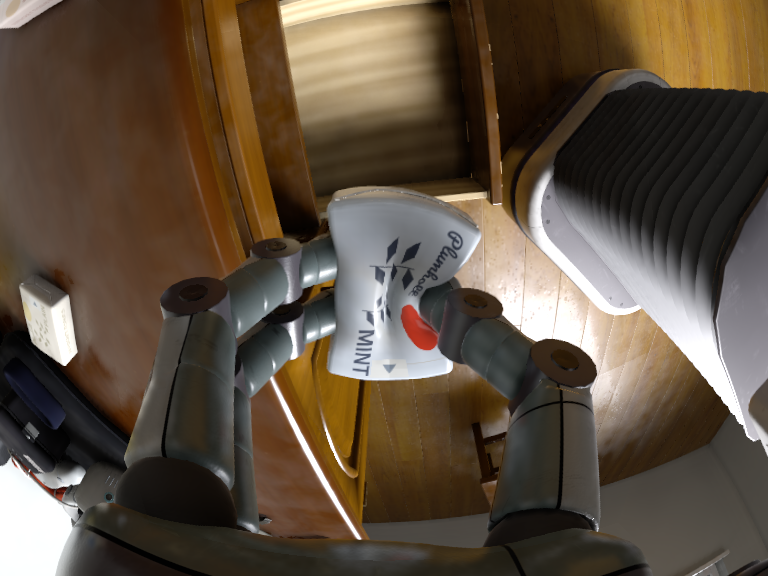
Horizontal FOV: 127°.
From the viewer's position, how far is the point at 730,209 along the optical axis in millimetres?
190

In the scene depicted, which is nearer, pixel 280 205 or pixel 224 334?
pixel 224 334

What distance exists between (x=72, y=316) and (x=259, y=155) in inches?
10.69

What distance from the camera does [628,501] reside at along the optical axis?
4.813ft

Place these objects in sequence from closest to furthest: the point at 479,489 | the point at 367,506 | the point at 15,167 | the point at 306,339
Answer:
the point at 306,339 → the point at 15,167 → the point at 479,489 → the point at 367,506

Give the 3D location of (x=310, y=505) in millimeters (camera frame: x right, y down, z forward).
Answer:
(-83, 247, 335)

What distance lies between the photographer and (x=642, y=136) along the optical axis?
1.142 feet

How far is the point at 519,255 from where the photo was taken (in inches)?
35.98

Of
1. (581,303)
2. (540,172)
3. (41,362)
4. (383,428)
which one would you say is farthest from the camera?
(383,428)

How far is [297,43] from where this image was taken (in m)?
0.570

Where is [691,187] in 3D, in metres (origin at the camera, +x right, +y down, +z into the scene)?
(0.304, -0.099, 0.237)

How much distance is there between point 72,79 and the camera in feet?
0.419

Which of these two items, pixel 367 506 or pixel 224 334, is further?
pixel 367 506

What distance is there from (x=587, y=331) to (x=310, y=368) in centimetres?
101.8

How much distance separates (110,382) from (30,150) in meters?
0.221

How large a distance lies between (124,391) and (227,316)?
0.293 m

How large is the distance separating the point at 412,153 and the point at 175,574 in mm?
736

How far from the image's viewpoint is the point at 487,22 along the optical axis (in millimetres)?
623

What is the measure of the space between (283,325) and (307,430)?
8.33 inches

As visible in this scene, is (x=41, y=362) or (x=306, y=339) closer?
(x=306, y=339)

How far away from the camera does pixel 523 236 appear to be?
0.886 metres

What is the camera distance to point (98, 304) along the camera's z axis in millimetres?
209

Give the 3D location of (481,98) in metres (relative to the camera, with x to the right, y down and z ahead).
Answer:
(0.161, -0.313, 0.500)
